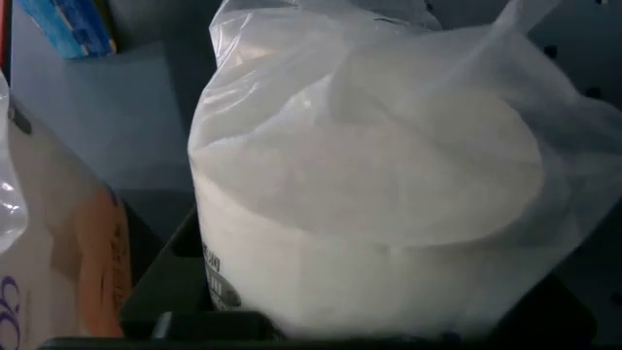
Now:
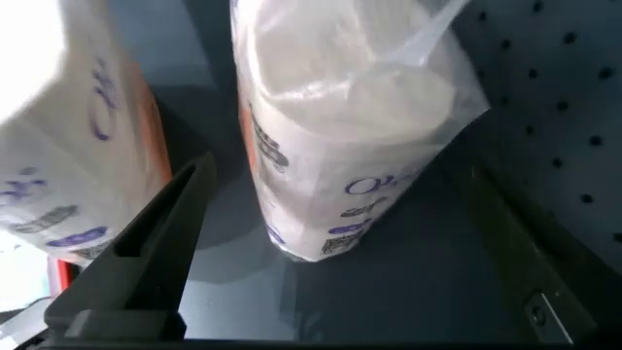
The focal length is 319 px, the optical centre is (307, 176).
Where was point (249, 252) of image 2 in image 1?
out of view
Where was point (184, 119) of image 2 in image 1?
[155, 234]
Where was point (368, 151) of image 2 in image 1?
moved
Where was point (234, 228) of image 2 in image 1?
out of view
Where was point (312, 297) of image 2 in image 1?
out of view
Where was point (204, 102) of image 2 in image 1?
[182, 212]
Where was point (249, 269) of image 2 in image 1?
out of view
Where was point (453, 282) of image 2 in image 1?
out of view
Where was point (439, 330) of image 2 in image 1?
out of view
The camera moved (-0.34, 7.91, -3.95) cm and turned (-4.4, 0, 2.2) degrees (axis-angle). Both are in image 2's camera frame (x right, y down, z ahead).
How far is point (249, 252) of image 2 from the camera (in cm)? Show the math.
Match in image 1: out of view, so can't triangulate
Depth ≈ 22.5 cm
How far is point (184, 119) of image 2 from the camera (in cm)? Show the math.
Match in image 1: (155, 234)
Lens distortion: small
With the camera's turn undone = (155, 234) rotated by (4.4, 0, -2.2) degrees = (159, 215)
Disparity in y = 215 − 119 = 96 px
Pixels from centre = 215 − 176 = 39 px
Depth = (focal length × move down − pixels from centre × move ahead) / disparity = (319 × 7.91 − 39 × (-3.95)) / 96 = (2523.29 − (-154.05)) / 96 = 2677.34 / 96 = 27.9 cm
